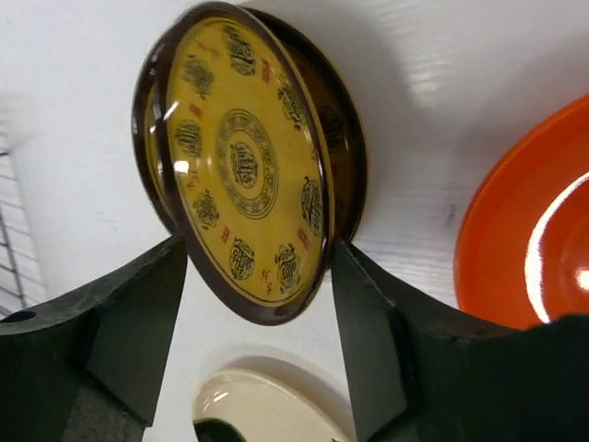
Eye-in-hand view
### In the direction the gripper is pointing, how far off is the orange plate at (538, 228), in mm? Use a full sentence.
In the gripper's forward direction, the gap from the tips to the orange plate at (538, 228) measures 8 mm.

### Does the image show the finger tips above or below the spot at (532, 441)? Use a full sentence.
In the image, the finger tips are above the spot at (532, 441).

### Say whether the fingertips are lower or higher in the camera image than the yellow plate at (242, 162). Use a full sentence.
In the camera image, the fingertips appear lower than the yellow plate at (242, 162).

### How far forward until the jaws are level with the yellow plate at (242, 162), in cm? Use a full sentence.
The approach depth from the fingertips to the yellow plate at (242, 162) is about 6.4 cm.

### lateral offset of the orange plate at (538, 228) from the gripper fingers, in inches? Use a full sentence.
For the fingers to line up with the orange plate at (538, 228), the hand should shift 4.3 in to the right.

